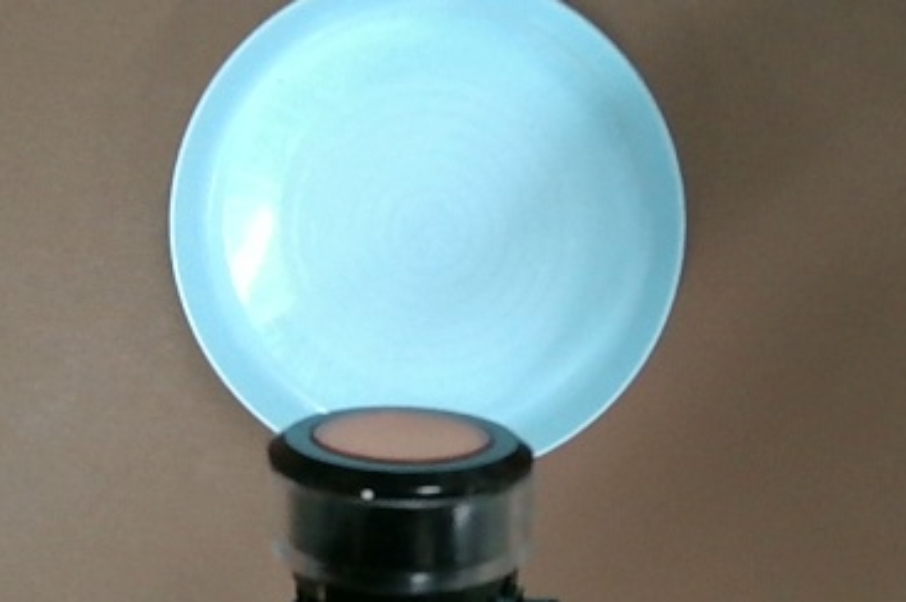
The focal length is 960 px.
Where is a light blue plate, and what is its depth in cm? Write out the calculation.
Location: (428, 186)
Edges: (173, 181), (682, 224)
Size in pixels = sqrt((682 - 173)^2 + (224 - 181)^2) = 511 px
True size: about 18.7 cm
Distance = focal length * true size / size in pixels = 960 * 18.7 / 511 = 35.1 cm
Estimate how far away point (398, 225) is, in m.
0.36
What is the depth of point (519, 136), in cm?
35.5
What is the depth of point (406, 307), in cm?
36.3
